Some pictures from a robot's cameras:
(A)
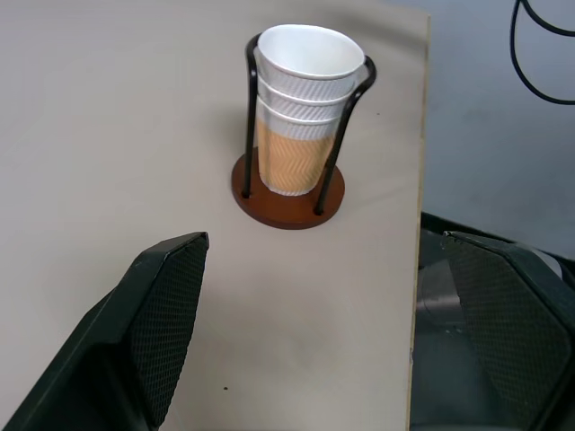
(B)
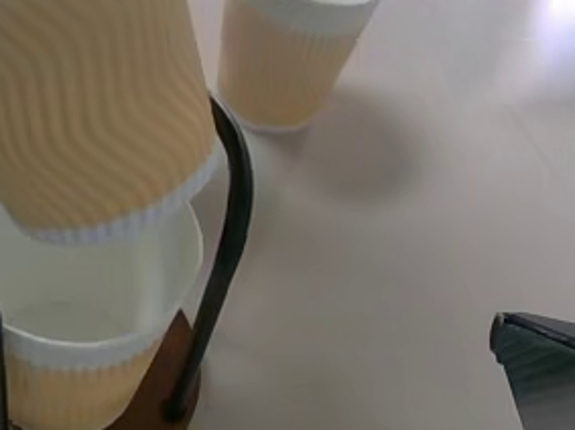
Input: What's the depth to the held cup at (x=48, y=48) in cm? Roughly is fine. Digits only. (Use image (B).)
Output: 15
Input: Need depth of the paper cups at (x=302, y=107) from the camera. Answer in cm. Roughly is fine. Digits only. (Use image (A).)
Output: 24
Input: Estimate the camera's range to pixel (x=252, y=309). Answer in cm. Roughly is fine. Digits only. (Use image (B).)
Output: 33
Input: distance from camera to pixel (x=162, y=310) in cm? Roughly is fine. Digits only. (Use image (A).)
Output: 7
